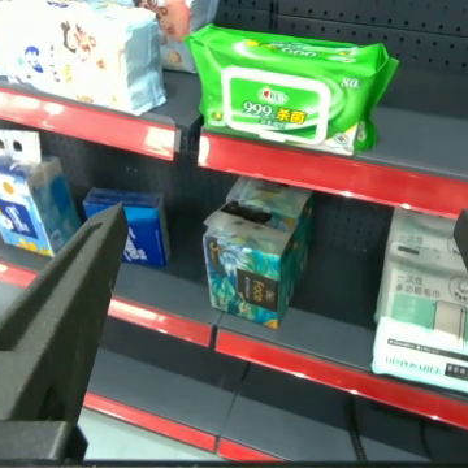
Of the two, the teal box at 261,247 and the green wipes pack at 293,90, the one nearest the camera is the green wipes pack.
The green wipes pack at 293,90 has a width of 11.0 cm.
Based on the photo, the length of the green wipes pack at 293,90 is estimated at 18.8 cm.
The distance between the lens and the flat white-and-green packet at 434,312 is 70.4 cm.
